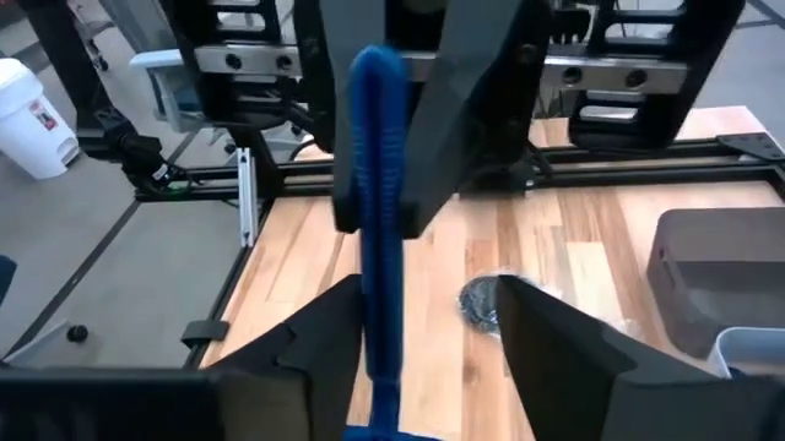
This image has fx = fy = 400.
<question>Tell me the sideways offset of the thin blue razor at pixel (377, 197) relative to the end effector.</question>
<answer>14 mm left</answer>
